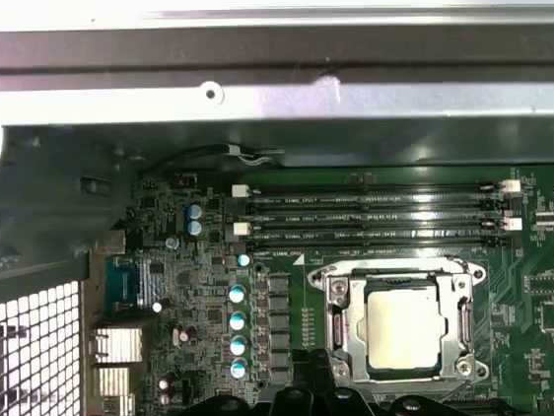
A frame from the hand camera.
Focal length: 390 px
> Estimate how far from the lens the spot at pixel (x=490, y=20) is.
7.5 centimeters
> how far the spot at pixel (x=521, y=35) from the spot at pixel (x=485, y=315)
19.0 centimeters
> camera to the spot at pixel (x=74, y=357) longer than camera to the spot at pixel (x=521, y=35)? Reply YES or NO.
YES
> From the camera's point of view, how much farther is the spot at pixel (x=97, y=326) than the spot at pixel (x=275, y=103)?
11.9 centimeters
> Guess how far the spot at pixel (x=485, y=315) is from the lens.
22.2 centimeters
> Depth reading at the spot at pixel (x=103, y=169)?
15.0 centimeters
